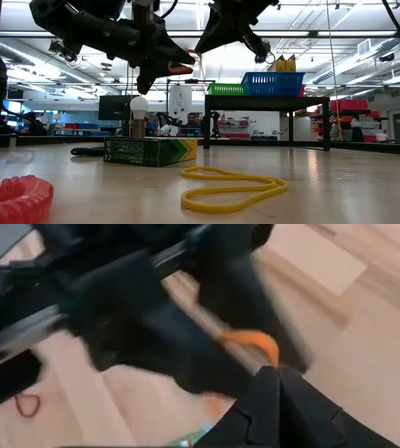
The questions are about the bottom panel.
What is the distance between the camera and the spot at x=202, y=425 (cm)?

30.9 cm.

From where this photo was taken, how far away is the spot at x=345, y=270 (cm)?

30.1 cm.

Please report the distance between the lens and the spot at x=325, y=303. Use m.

0.298 m.

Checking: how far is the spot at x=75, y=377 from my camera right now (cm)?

41.3 cm.

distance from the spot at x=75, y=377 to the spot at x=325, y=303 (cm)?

29.2 cm.

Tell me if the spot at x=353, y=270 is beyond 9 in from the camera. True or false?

True.

